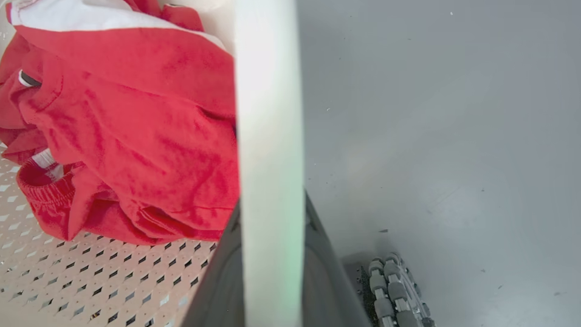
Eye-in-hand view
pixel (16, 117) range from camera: 222mm
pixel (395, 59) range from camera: 216mm
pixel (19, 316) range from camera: 182mm
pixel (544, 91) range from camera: 208mm
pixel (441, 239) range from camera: 247mm
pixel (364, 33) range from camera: 214mm
